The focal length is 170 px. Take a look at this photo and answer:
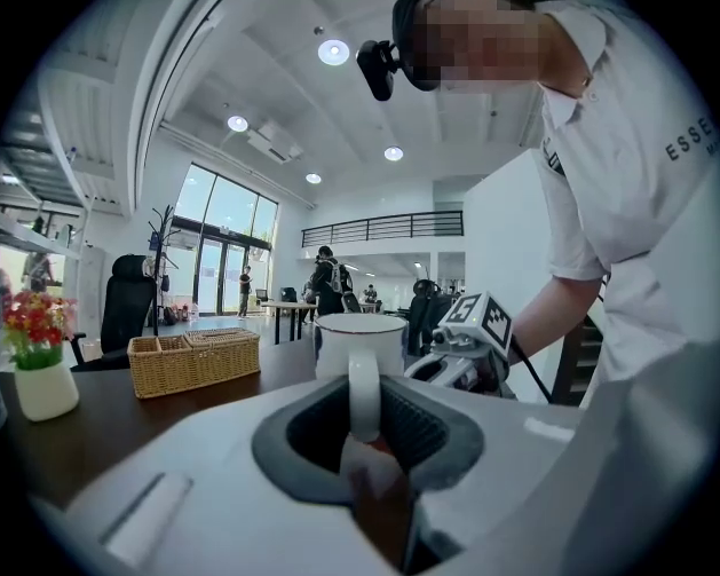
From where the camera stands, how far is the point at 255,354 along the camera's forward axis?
1.317 ft

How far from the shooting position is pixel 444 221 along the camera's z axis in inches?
168.09

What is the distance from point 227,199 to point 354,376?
6.203 metres

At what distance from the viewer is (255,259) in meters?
5.146

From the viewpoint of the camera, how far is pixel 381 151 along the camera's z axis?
425.6 cm

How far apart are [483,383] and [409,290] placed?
5.506m

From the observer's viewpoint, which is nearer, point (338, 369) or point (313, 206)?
point (338, 369)

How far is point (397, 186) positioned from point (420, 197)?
860 millimetres

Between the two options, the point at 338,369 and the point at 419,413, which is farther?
the point at 338,369

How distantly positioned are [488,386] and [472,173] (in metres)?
5.678

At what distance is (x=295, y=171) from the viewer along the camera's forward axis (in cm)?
504.6

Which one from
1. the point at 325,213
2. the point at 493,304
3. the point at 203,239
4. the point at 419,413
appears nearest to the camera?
the point at 419,413

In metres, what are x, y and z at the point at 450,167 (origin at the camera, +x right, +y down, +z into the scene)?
(2.573, -3.433, 3.994)

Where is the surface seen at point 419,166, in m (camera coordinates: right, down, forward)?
(1.788, -3.657, 4.406)

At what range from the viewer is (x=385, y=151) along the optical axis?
389.3 centimetres

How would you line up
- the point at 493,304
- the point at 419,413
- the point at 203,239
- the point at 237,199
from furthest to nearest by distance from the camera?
the point at 237,199, the point at 203,239, the point at 493,304, the point at 419,413

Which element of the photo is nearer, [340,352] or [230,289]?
[340,352]

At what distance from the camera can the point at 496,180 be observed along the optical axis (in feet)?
5.588

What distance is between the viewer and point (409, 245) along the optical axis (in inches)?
184.86

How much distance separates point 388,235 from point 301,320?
350.4cm

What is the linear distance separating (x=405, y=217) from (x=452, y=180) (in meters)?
1.812

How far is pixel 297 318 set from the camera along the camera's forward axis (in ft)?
10.145

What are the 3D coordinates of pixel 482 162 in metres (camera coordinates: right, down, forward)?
(3.342, -3.451, 3.489)
